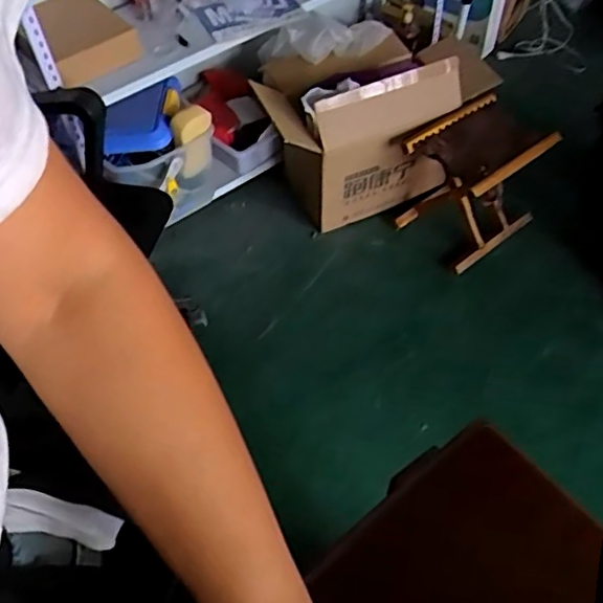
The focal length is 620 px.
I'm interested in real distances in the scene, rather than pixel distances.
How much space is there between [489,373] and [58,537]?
139.6 cm

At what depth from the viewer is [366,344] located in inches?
62.97

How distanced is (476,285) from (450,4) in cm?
109.9

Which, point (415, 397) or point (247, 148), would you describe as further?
point (247, 148)

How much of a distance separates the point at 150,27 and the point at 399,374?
1.014 meters

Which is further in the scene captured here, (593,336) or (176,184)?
(593,336)

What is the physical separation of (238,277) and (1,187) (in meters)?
1.444

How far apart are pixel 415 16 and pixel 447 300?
98.4 centimetres

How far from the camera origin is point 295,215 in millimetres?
1791

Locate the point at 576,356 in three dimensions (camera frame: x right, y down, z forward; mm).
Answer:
(747, 149, 1694)

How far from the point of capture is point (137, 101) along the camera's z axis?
1482 mm

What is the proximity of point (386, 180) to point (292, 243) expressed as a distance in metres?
0.318

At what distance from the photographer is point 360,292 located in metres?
1.692

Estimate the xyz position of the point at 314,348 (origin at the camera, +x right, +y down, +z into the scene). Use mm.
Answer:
(33, 116, 1551)

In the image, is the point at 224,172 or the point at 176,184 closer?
the point at 176,184

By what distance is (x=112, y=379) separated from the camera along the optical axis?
0.940 ft

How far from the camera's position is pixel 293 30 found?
1.607 metres

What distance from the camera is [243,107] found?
5.602 feet

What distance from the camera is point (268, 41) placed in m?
1.698

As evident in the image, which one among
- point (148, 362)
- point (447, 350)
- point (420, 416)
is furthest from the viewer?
point (447, 350)

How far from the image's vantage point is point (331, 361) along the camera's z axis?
154.2 cm

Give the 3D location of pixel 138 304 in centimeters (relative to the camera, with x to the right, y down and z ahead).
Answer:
(-7.8, 0.1, 29.9)

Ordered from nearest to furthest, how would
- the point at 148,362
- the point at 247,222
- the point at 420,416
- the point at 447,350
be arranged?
1. the point at 148,362
2. the point at 420,416
3. the point at 447,350
4. the point at 247,222
